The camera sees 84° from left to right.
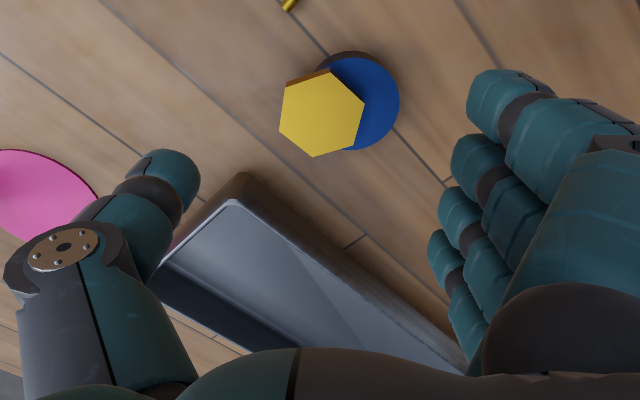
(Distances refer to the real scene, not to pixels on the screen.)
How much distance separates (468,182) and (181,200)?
12.3 centimetres

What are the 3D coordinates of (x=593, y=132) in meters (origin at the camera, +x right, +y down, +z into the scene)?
(0.070, -0.017, 0.091)

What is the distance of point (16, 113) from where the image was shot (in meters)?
0.30

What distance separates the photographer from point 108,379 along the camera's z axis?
75 mm

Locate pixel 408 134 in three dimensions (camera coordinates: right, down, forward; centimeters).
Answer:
(7.6, -5.6, 30.4)

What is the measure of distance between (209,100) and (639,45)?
0.33 m

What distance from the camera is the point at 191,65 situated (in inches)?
10.77

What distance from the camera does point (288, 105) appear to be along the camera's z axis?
254mm

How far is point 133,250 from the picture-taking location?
119 mm

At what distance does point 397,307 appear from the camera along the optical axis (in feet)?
1.28

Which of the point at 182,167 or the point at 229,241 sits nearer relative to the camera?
the point at 182,167

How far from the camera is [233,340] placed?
1.298ft

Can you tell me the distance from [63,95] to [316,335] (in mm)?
373

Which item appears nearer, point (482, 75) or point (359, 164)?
point (482, 75)

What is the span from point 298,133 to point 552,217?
217 mm

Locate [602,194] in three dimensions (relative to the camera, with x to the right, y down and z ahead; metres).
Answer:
(0.052, -0.001, 0.065)

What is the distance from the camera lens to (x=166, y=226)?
0.448 ft

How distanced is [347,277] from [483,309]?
0.693ft

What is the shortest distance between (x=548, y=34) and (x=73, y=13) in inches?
13.51

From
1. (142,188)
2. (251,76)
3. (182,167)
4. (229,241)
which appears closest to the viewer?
(142,188)

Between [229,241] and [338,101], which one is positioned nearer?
[338,101]

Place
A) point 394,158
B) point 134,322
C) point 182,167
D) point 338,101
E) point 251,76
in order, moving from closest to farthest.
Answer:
1. point 134,322
2. point 182,167
3. point 338,101
4. point 251,76
5. point 394,158

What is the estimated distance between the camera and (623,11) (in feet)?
0.82
